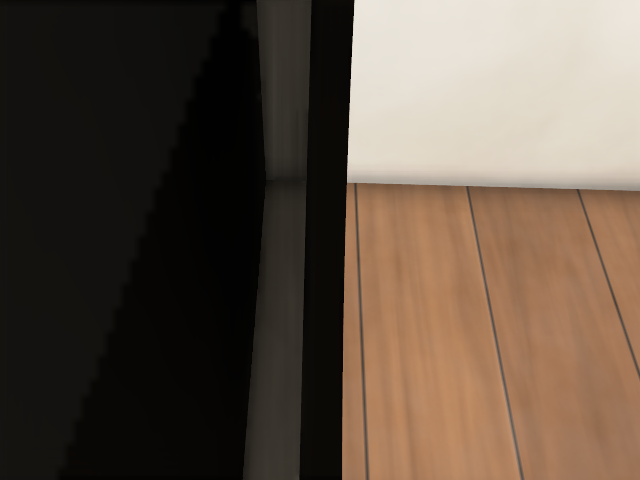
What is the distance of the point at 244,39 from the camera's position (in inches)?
17.77

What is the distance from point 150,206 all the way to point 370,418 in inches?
16.87

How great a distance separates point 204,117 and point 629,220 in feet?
2.012

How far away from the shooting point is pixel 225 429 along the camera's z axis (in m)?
0.396

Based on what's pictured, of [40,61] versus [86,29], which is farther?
[86,29]

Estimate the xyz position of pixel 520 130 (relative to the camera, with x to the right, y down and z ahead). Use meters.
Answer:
(0.225, -0.123, 0.671)

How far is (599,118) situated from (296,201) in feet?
1.154

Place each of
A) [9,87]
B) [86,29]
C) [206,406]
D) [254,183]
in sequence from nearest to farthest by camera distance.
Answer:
[9,87], [86,29], [206,406], [254,183]

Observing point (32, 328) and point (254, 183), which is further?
point (254, 183)

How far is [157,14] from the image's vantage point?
0.191 m

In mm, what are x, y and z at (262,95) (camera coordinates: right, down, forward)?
(-61, -153, 632)

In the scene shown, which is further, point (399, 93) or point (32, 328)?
point (399, 93)

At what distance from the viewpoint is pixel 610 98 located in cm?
63.3

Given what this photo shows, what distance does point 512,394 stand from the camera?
1.917 ft

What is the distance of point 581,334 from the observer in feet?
2.056

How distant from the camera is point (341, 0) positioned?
0.026 m

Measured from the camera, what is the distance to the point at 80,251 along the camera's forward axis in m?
0.131

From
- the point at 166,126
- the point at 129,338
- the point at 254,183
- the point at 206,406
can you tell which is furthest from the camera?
the point at 254,183

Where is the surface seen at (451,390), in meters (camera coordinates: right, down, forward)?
(0.128, 0.147, 0.584)

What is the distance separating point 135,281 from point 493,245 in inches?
22.71

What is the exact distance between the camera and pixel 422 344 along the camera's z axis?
2.011ft

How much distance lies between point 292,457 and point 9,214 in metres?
0.486

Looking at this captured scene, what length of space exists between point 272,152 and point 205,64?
0.418 metres
